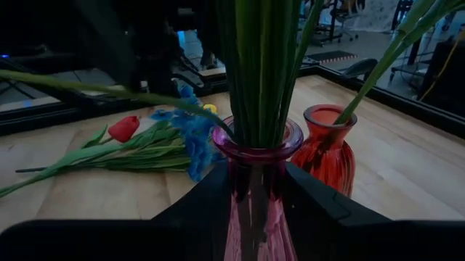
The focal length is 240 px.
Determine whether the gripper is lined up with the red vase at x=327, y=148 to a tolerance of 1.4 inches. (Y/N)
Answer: N.
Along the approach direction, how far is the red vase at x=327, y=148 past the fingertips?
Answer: 6.1 centimetres.
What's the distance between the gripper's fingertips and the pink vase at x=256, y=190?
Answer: 2.0 centimetres.
